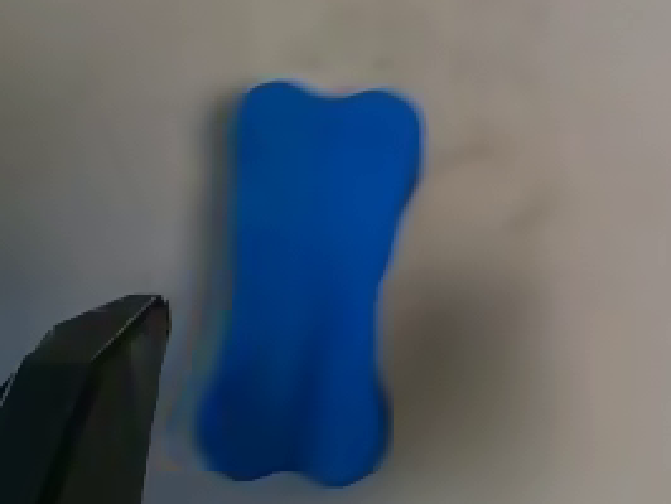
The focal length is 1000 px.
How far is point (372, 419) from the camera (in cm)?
16.3
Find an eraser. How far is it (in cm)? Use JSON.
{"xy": [306, 286], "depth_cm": 16.4}
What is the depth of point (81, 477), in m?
0.09
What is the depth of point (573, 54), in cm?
16.9
